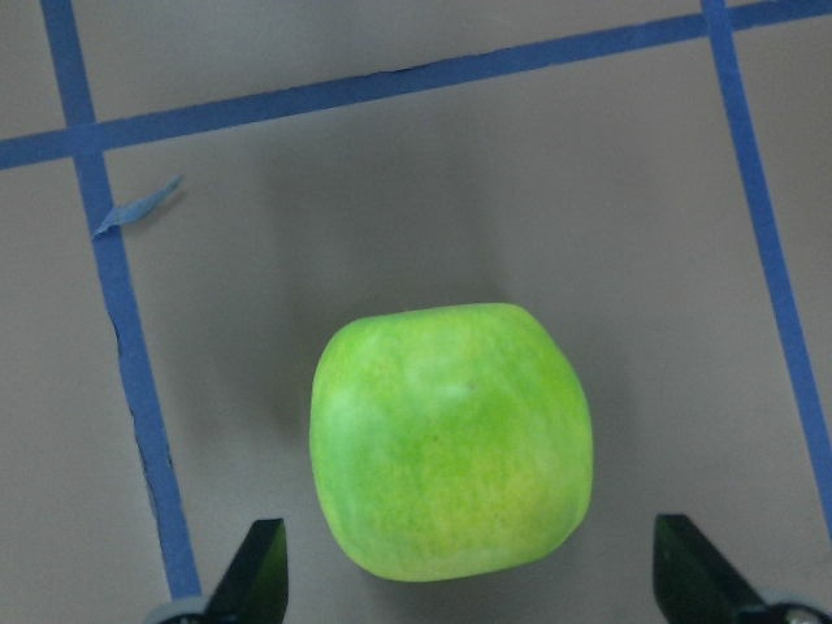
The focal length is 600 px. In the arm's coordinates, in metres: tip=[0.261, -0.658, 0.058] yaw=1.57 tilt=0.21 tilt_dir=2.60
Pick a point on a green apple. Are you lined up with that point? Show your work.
Green apple: at (453, 441)
Going straight down, the gripper lands at: (464, 528)
Error right in the image ≈ -0.003 m
Error up in the image ≈ 0.023 m
Image right, in the arm's axes = (cos(yaw), sin(yaw)) = (cos(1.57), sin(1.57)) = (0.001, 1.000)
Image up, in the arm's axes = (-sin(yaw), cos(yaw)) = (-1.000, 0.001)
Move = error right * image right + error up * image up = -0.003 * (0.001, 1.000) + 0.023 * (-1.000, 0.001) = (-0.023, -0.003) m
Target = tip + move = (0.261, -0.658) + (-0.023, -0.003) = (0.238, -0.661) m
Distance to move = sqrt((-0.023)^2 + (-0.003)^2) = 0.023 m
Lined up (within 0.02 m)? 0.023 >= 0.02, so no
